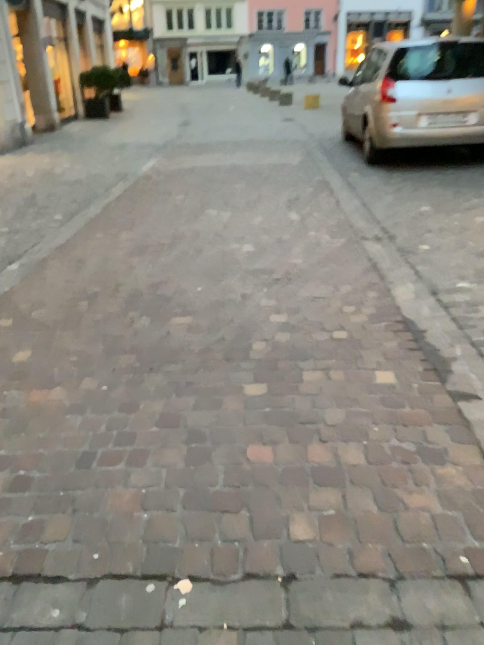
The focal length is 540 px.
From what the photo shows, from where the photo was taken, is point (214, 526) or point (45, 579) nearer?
point (45, 579)

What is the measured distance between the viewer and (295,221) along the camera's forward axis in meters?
4.80

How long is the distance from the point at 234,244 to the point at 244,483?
2760 mm

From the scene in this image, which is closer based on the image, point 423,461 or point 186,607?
point 186,607

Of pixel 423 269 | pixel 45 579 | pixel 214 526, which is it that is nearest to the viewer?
pixel 45 579

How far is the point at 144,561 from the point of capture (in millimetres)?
1557

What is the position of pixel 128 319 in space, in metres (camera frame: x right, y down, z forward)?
(-0.66, 0.03, 3.14)

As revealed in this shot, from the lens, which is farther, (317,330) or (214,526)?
(317,330)

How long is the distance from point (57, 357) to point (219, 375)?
887 millimetres

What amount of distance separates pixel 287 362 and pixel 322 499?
929 millimetres

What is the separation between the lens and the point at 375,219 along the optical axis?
4.84 meters

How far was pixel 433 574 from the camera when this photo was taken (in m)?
1.49

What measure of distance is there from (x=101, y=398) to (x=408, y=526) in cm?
138

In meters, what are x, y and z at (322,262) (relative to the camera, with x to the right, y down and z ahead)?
(0.61, -0.40, 3.97)

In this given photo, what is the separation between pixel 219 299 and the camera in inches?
133

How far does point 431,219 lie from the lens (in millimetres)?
4781

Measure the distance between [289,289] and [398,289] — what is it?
27.3 inches

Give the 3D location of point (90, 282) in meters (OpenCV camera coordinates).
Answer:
(-1.07, -0.24, 3.82)

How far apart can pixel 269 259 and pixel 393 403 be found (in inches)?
78.4

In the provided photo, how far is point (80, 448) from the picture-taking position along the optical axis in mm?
2051

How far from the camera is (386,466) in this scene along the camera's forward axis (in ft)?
6.19

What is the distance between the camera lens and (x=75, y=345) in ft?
9.48

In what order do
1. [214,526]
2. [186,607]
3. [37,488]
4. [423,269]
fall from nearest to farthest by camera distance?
[186,607] < [214,526] < [37,488] < [423,269]
